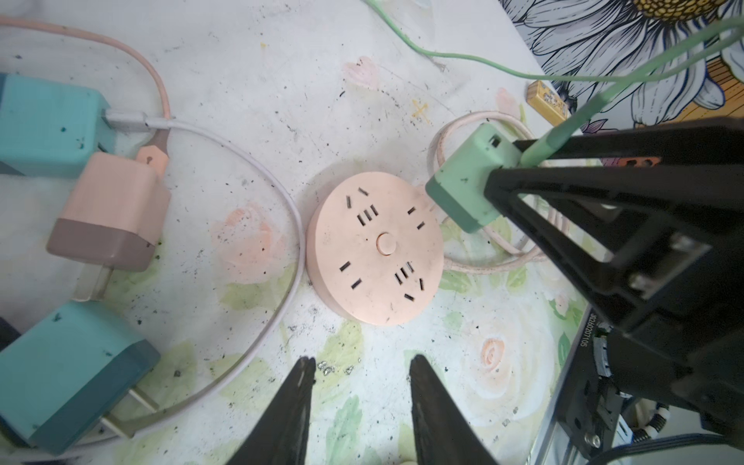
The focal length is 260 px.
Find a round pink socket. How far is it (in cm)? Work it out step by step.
Location: (374, 248)
Endpoints: (375, 171), (375, 324)
Apparent span = 324 - 171 = 153 px
True span ≈ 9.8 cm
Distance = focal length × true span / apparent span = 260 × 9.8 / 153 = 16.7 cm
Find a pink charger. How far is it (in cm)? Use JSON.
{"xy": [109, 217], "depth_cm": 11.5}
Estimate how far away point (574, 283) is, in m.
0.12
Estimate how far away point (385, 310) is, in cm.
17.1
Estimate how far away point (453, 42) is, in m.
0.31
